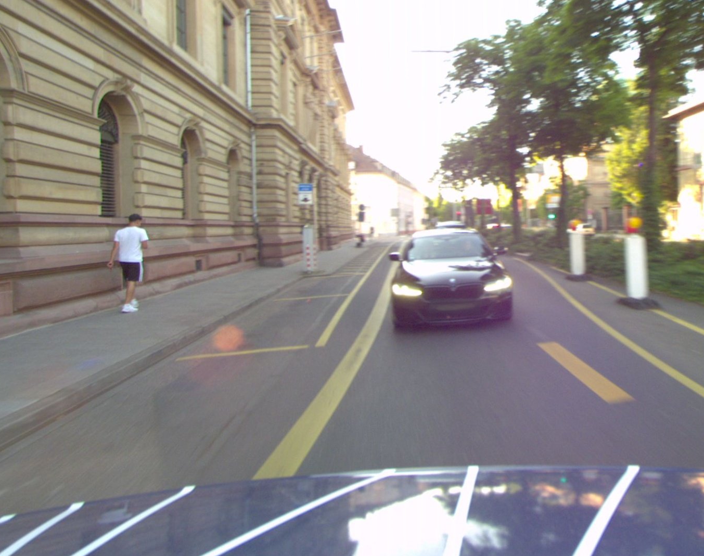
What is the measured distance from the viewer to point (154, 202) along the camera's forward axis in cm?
1233

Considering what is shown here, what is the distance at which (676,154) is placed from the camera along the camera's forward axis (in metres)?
33.6

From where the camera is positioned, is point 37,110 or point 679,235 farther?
point 679,235

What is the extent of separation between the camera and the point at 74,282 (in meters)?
9.59

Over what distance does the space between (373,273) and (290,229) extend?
223 inches

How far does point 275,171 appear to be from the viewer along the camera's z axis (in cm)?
1946

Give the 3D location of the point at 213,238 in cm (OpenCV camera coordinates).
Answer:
(-386, -126, 1573)

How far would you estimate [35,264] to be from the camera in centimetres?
870

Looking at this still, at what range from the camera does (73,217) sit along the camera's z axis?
9744mm

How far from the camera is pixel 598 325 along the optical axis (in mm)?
6706

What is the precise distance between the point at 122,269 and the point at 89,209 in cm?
136

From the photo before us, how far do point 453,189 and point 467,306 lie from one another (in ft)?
135

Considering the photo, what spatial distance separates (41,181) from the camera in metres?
8.98

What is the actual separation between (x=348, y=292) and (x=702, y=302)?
851 cm

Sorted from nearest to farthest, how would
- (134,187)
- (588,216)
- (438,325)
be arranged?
(438,325)
(134,187)
(588,216)

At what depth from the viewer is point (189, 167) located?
593 inches

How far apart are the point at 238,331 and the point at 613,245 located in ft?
32.3

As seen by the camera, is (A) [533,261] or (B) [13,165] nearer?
(B) [13,165]

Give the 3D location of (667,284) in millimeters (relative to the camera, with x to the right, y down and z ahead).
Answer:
(6084, 189, 8019)

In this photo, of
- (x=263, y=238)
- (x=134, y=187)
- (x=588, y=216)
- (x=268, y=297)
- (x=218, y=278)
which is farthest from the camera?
(x=588, y=216)

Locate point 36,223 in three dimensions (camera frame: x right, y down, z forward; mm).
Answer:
(-4708, -927, 8941)

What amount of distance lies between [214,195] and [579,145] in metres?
11.6

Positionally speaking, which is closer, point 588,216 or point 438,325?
point 438,325
